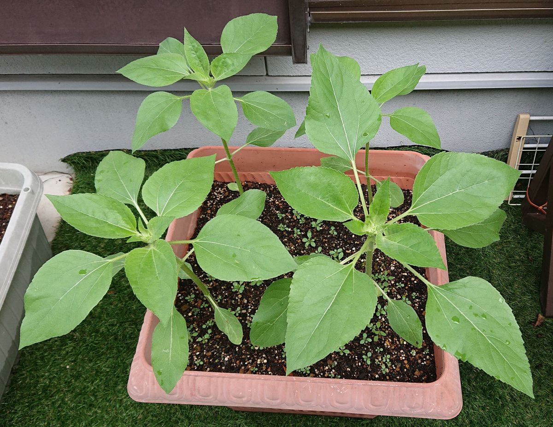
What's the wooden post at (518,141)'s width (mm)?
26 millimetres

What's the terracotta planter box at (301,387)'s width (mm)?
420 millimetres

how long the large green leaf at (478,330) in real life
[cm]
17.0 centimetres

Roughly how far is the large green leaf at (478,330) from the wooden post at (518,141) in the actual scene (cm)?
72.2 centimetres

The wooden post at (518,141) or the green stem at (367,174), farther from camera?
the wooden post

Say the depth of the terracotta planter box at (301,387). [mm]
855 millimetres

